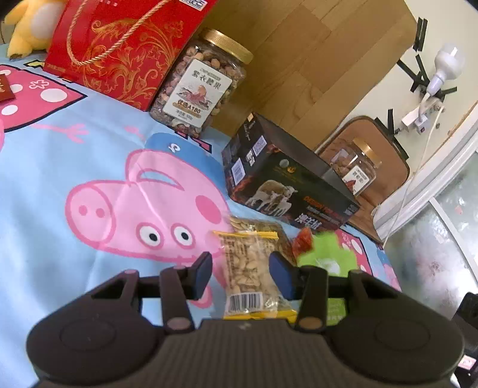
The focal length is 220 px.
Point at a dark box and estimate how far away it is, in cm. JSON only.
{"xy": [274, 175], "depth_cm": 24.6}
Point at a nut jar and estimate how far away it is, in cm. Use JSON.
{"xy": [206, 73], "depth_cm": 25.0}
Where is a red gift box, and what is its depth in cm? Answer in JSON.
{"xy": [130, 74], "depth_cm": 23.4}
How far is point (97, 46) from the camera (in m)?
0.19
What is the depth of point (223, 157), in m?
0.33
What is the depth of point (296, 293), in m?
0.09
